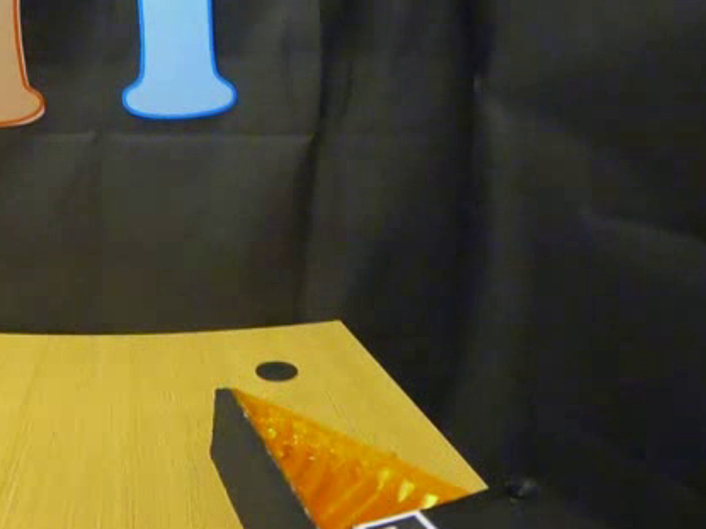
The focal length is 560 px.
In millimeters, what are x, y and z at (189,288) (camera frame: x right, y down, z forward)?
(-230, 38, 775)

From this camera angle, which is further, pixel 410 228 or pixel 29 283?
pixel 410 228

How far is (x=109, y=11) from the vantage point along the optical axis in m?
0.602

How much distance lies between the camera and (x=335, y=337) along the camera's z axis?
83.9 centimetres

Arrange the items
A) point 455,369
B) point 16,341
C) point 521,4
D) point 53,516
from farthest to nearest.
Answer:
point 455,369
point 521,4
point 16,341
point 53,516

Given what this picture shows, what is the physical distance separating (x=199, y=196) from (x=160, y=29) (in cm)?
26.1

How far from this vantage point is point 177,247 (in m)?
0.747

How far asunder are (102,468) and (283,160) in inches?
19.97

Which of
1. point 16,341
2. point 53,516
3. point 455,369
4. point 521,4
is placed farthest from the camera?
point 455,369

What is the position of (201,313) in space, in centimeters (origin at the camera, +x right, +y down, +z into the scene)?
(-21.7, 8.1, 79.7)

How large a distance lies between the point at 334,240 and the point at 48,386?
46.2cm

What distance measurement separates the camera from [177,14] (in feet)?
2.106

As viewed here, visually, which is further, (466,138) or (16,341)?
(466,138)

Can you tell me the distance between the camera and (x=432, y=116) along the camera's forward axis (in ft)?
2.767

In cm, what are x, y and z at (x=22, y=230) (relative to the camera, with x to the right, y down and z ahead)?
(-43.3, -4.8, 64.9)

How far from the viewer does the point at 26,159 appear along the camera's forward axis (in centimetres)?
61.9

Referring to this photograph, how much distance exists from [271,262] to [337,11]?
41.9cm

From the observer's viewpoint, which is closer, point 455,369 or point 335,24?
point 335,24

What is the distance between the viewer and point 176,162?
0.705 meters

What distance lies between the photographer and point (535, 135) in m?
0.825

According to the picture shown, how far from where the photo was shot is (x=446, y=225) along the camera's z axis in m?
0.913

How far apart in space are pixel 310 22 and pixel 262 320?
0.491 metres

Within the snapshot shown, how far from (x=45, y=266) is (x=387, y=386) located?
1.620ft
